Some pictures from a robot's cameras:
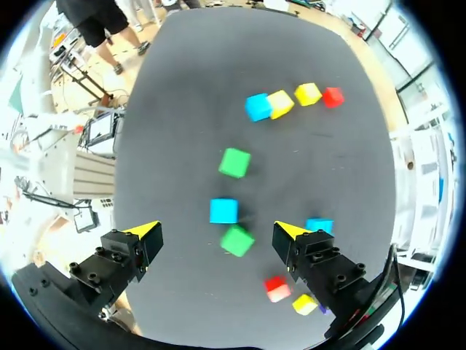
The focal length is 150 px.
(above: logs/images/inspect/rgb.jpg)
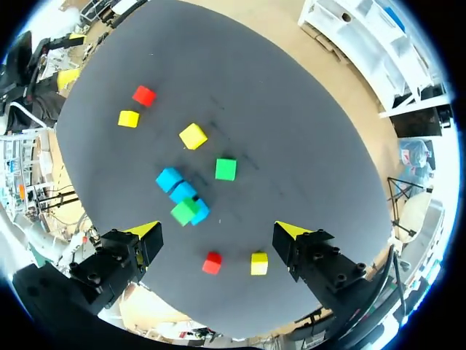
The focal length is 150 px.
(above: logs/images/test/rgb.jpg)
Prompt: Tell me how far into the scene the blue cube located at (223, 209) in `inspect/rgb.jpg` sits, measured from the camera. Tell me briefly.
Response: Approximately 18.2cm.

